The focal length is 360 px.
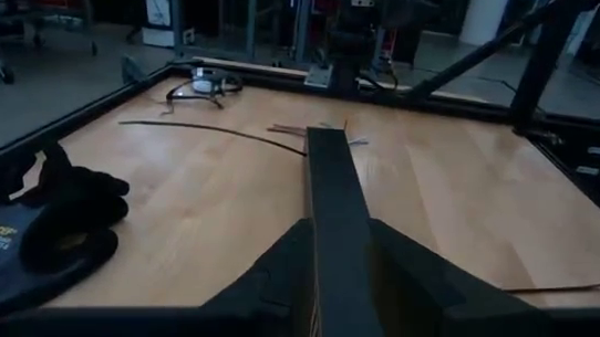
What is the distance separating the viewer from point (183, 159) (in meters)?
0.463

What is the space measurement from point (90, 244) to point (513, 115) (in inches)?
29.96

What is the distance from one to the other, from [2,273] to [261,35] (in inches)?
132.23

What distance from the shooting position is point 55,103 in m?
2.500

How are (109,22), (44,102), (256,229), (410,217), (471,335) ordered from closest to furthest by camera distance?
(471,335)
(256,229)
(410,217)
(44,102)
(109,22)

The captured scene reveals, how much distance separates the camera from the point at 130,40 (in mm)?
4053

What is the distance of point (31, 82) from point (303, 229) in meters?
3.445

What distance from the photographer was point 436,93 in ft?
2.508

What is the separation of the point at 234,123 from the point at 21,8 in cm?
376.6

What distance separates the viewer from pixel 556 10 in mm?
621

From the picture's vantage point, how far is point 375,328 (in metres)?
0.201

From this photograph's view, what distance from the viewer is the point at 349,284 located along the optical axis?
229 millimetres

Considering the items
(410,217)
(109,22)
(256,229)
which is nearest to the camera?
(256,229)

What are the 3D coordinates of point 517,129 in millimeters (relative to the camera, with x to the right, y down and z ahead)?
(432, -77, 695)

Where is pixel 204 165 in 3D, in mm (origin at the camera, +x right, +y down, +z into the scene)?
(-120, -4, 454)

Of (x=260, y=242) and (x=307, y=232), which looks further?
(x=260, y=242)

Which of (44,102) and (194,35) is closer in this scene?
(44,102)

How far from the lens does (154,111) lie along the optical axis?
23.19 inches

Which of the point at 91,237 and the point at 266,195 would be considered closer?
the point at 91,237

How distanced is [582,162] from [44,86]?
128.28 inches

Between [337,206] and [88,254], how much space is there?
20.6 cm

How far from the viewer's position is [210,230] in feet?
1.140

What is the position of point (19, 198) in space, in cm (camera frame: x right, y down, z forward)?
(-23.3, 2.5, 30.1)
